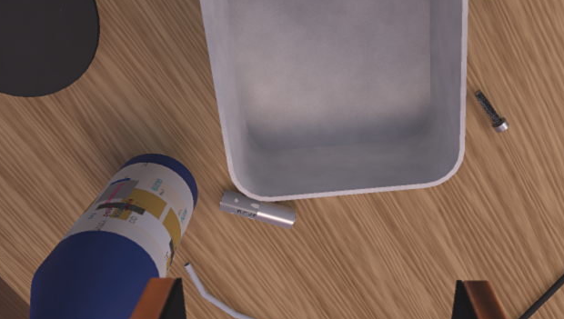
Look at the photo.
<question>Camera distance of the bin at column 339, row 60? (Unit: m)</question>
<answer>0.300 meters</answer>
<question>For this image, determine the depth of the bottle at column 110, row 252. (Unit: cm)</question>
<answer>23.4 centimeters</answer>
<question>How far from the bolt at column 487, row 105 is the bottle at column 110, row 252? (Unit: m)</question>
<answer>0.230 meters</answer>
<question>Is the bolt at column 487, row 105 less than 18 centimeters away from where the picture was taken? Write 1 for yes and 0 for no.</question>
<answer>0</answer>
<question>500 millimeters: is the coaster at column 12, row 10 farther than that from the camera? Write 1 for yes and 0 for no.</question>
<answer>0</answer>
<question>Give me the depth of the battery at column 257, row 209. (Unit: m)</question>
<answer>0.332 meters</answer>
